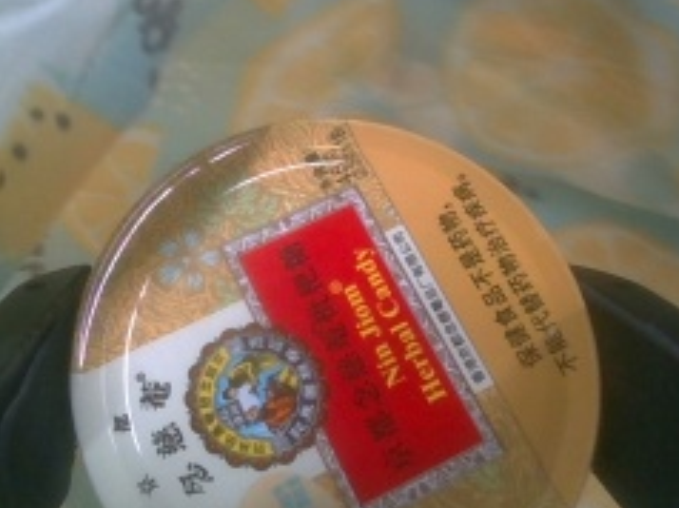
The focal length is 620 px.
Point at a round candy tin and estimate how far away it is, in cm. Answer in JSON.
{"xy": [338, 395], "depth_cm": 7.0}
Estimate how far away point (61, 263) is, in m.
0.158
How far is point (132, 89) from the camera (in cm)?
18.9
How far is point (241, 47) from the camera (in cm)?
18.9
